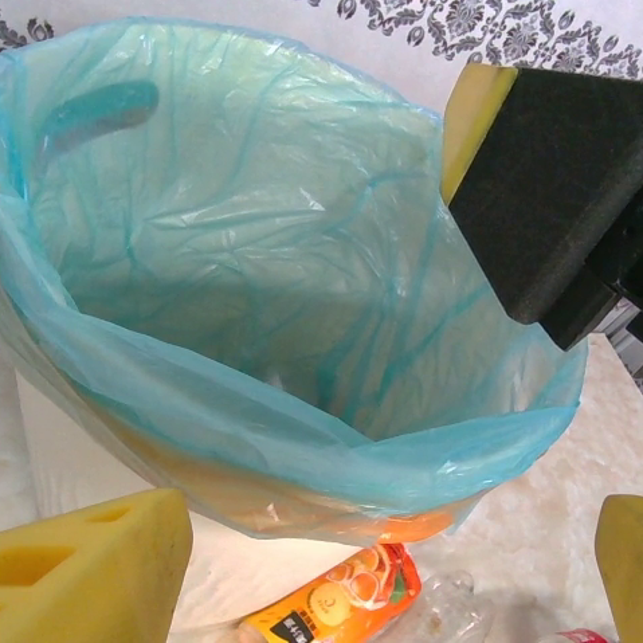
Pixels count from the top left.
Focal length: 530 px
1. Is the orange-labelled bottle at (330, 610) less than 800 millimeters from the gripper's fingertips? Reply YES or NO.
YES
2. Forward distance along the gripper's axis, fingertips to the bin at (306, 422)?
Looks like 51 millimeters.
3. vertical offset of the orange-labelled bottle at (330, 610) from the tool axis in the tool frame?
You'd move 254 millimeters down.
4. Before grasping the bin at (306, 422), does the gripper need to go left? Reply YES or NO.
YES
